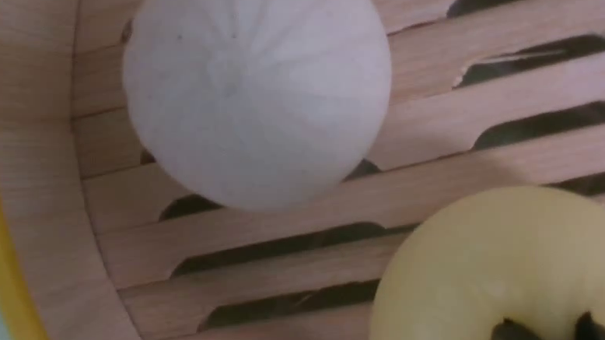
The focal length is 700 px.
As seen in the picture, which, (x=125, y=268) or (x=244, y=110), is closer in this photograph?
(x=244, y=110)

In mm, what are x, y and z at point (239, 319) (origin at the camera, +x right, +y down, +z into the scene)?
(-15, 35, 165)

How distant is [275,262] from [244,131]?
0.049 meters

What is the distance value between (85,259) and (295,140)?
0.067 m

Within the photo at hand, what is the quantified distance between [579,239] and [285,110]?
0.170ft

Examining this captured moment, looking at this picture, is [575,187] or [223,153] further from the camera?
[575,187]

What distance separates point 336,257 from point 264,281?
1.8 cm

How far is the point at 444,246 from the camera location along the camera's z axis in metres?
0.119

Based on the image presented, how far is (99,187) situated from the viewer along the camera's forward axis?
16.8cm

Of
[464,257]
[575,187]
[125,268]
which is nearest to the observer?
[464,257]

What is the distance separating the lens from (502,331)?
0.347 ft

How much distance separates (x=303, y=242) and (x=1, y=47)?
7.6 centimetres

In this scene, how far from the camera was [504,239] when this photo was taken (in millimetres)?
116

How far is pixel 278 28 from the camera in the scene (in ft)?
0.391

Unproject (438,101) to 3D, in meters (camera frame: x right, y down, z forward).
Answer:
(0.029, -0.014, 0.152)

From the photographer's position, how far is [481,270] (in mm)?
115

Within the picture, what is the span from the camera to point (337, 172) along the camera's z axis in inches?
5.20

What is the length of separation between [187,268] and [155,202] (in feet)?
0.057

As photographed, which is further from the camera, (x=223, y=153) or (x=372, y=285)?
(x=372, y=285)

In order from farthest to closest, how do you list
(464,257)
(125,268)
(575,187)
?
(125,268) → (575,187) → (464,257)

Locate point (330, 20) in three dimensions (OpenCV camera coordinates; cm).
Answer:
(0.5, -2.6, 12.3)

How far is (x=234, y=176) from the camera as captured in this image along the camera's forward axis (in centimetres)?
12.8

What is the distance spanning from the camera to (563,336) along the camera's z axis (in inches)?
4.23
